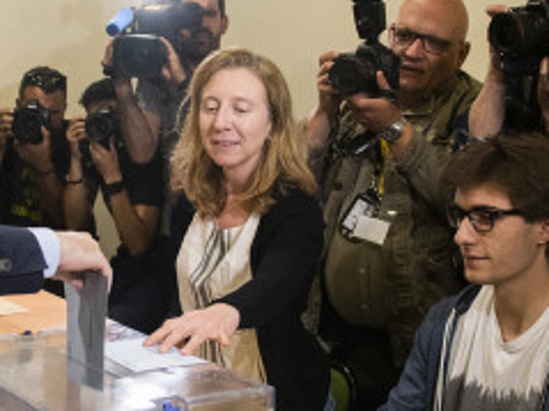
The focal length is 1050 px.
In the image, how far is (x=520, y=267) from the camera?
2.07m

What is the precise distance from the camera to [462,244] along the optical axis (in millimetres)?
2079

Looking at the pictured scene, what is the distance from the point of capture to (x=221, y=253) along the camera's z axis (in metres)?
2.45

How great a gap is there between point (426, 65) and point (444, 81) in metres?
0.07

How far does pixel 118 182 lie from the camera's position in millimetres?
3443

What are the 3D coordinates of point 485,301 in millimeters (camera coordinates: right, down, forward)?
(422, 194, 2191)

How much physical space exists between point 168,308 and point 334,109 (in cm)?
78

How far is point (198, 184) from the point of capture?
2575 mm

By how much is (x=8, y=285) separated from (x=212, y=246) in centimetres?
120

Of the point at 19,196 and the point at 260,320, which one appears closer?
the point at 260,320

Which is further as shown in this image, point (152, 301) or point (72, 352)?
point (152, 301)

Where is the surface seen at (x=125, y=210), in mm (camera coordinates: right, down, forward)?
(-485, 15, 3386)

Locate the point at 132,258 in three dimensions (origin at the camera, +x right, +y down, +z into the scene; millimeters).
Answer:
(-459, 170, 3365)

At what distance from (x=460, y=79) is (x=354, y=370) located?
2.92 ft

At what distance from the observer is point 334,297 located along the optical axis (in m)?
2.82

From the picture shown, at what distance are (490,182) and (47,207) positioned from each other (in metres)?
2.09

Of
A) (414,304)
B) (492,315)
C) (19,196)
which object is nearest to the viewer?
(492,315)

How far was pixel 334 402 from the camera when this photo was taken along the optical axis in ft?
8.27

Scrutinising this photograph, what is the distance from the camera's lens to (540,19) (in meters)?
2.35

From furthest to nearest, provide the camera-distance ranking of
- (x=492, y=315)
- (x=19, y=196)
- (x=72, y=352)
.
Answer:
(x=19, y=196)
(x=492, y=315)
(x=72, y=352)

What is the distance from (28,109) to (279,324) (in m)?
1.67

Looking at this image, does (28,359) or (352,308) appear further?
(352,308)

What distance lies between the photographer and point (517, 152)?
2.13m
